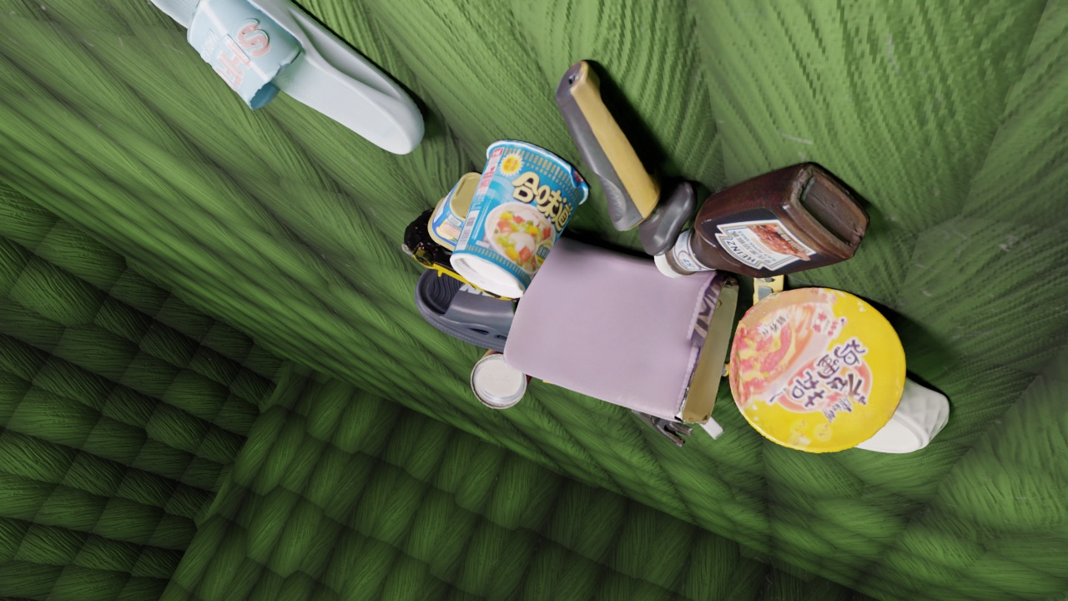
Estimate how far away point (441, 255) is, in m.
0.83
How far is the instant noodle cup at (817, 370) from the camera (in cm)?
67.2
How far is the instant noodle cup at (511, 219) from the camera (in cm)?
66.1
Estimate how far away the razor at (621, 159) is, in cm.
54.9
